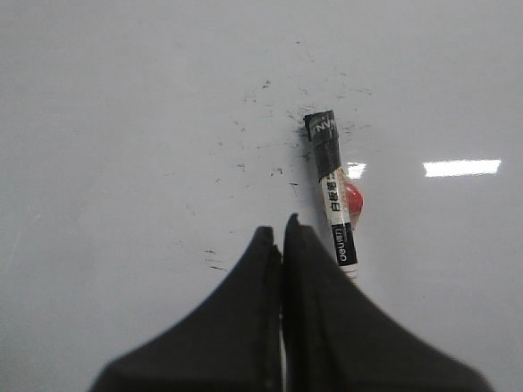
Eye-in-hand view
Do you see a marker anywhere? Return a boolean. Answer: true
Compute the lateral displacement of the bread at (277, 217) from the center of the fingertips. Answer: I can't tell, because I don't see any bread.
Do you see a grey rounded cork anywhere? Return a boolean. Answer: false
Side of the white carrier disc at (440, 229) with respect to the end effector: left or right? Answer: I can't spot any white carrier disc.
